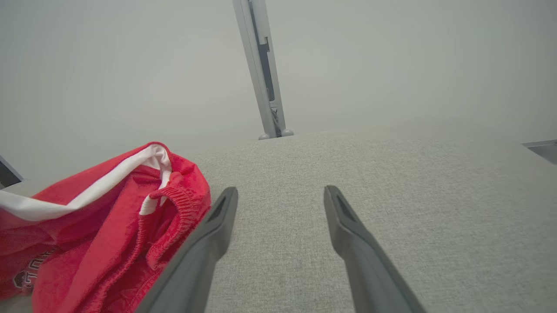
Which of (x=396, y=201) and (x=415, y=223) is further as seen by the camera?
(x=396, y=201)

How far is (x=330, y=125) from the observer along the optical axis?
2.253 feet

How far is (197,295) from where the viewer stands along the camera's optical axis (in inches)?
2.43

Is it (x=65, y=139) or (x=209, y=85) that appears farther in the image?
(x=65, y=139)

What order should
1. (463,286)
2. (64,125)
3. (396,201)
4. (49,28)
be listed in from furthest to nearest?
(64,125) > (49,28) > (396,201) > (463,286)

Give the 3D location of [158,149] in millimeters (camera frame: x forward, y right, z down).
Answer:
(218, -123, -25)

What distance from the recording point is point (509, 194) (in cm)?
20.6

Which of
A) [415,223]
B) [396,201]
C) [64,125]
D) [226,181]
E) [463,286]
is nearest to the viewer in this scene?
[463,286]

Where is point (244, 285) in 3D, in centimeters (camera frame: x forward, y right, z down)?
(17.3, -2.8, 9.1)

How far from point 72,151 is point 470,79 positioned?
1.297 metres

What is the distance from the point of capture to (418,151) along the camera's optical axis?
11.33 inches

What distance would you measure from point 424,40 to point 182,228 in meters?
0.711

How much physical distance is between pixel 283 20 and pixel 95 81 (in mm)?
560

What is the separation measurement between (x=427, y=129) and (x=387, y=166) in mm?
134

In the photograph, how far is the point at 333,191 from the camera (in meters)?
0.102

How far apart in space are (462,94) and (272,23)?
58.8 cm

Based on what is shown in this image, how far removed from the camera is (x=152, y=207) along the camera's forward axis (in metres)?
0.178

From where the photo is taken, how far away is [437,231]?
0.184m

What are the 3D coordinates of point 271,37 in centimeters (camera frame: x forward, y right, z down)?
(55.5, -1.7, -35.8)

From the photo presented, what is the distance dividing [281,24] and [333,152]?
42.2 cm

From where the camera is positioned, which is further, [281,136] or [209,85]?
[281,136]

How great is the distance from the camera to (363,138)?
342mm

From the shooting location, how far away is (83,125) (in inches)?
26.61
